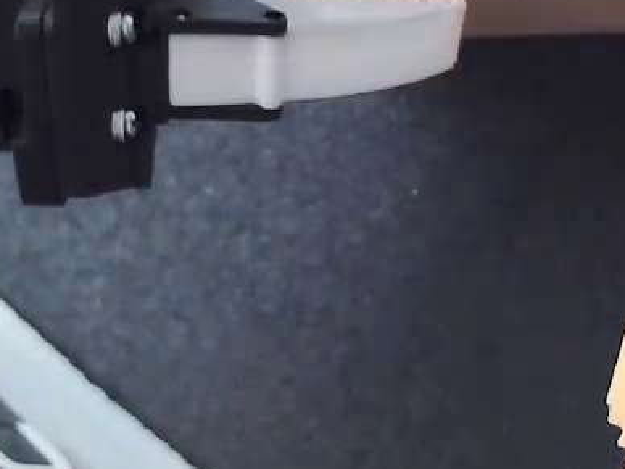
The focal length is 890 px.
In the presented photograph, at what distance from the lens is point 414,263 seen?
1.037 ft

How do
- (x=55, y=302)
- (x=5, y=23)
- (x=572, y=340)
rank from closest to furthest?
(x=5, y=23)
(x=572, y=340)
(x=55, y=302)

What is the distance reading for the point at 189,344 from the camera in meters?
0.352

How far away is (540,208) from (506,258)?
0.021 meters

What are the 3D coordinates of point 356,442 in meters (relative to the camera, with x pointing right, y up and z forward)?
(0.016, -0.074, 0.310)

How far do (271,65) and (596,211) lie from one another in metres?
0.159

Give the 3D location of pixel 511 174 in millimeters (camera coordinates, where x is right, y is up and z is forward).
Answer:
(70, 21, 307)

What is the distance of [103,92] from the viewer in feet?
0.550

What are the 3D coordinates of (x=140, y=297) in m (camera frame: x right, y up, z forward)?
(-0.072, -0.027, 0.368)

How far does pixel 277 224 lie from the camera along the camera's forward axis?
34.6 cm

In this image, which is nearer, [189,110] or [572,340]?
[189,110]

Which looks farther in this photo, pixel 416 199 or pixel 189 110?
pixel 416 199

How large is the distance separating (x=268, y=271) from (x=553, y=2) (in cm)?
14.8

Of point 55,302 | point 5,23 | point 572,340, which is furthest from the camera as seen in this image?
point 55,302

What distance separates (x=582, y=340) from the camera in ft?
0.924

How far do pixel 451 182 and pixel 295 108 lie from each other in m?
0.076

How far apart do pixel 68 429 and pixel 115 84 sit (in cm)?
24.3

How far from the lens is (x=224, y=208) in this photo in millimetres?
359

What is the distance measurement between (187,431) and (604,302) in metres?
0.169

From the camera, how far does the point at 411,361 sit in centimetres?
30.8

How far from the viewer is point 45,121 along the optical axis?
0.170 meters

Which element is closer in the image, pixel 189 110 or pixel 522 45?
pixel 189 110

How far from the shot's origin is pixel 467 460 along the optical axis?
0.290 metres
